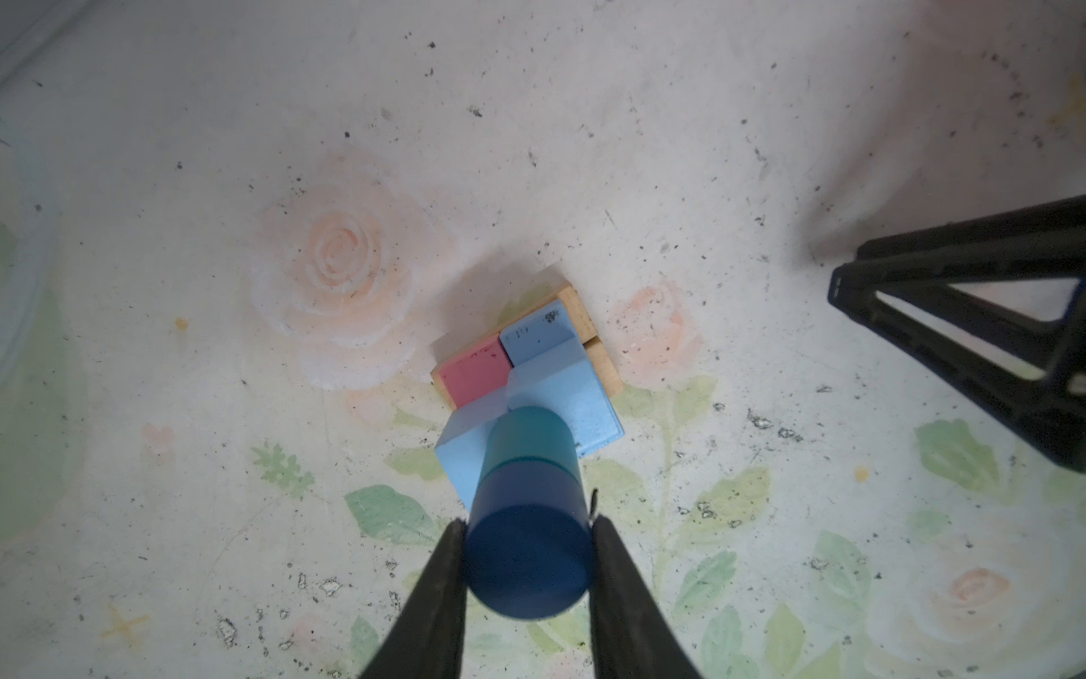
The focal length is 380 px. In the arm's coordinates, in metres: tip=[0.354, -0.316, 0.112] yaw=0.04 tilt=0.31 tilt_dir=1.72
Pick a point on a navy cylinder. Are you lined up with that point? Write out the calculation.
Navy cylinder: pixel (529, 557)
Going straight down, the gripper lands at: (526, 547)
Offset right in the picture ~ 0.001 m
Offset up in the picture ~ 0.006 m, ignoring height (the point only appears below the landing spot because of the viewpoint)
Picture right, in the arm's axes = (cos(yaw), sin(yaw)) = (cos(0.04), sin(0.04)) = (0.999, 0.040)
Picture up, in the arm's axes = (-sin(yaw), cos(yaw)) = (-0.040, 0.999)
Move = offset right * picture right + offset up * picture up = 0.001 * (0.999, 0.040) + 0.006 * (-0.040, 0.999) = (0.001, 0.006) m
Target = tip + move = (0.354, -0.316) + (0.001, 0.006) = (0.355, -0.310) m
Length of the move = sqrt(0.001**2 + 0.006**2) = 0.006 m
Lined up (within 0.02 m)? 0.006 < 0.02, so yes
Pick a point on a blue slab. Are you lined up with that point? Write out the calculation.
Blue slab: pixel (544, 329)
Going straight down, the gripper lands at: (526, 547)
Offset right in the picture ~ 0.006 m
Offset up in the picture ~ 0.041 m
Picture right, in the arm's axes = (cos(yaw), sin(yaw)) = (cos(0.04), sin(0.04)) = (0.999, 0.040)
Picture up, in the arm's axes = (-sin(yaw), cos(yaw)) = (-0.040, 0.999)
Move = offset right * picture right + offset up * picture up = 0.006 * (0.999, 0.040) + 0.041 * (-0.040, 0.999) = (0.004, 0.041) m
Target = tip + move = (0.354, -0.316) + (0.004, 0.041) = (0.358, -0.275) m
Length of the move = sqrt(0.004**2 + 0.041**2) = 0.041 m
Lined up (within 0.02 m)? 0.041 >= 0.02, so no
